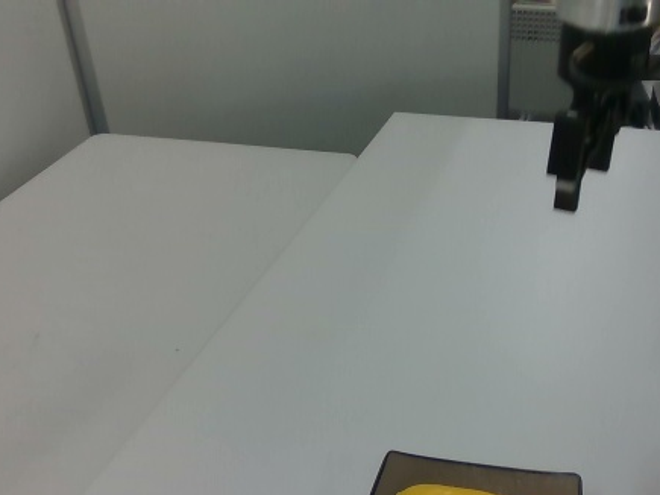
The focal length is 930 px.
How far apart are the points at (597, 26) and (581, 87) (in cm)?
5.7
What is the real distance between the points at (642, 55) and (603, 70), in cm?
3.9
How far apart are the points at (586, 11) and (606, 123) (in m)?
0.108
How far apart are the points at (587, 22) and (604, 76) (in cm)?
5.1
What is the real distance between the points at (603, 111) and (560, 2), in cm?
10.3
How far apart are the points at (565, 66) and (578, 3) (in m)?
0.060
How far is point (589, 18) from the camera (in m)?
0.767
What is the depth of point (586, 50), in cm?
79.1
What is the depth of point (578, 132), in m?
0.800
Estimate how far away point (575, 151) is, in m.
0.809
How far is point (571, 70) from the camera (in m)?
0.810
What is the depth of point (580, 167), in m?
0.836
